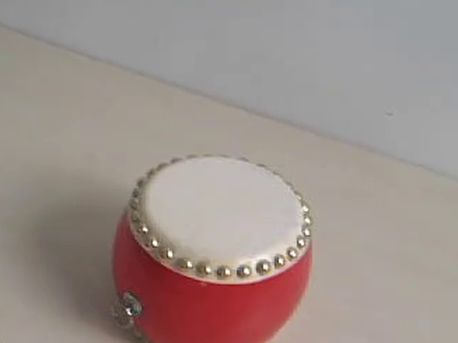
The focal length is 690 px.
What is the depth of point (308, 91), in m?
0.65
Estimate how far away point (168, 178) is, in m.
0.46
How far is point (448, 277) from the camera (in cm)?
55.6
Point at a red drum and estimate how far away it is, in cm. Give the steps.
Location: (213, 235)
Opposite edges: (114, 259), (310, 259)
Size in pixels = 310 - 114 = 196 px
Real size ≈ 12.7 cm
Distance from the camera = focal length · real size / size in pixels = 690 · 12.7 / 196 = 44.7 cm
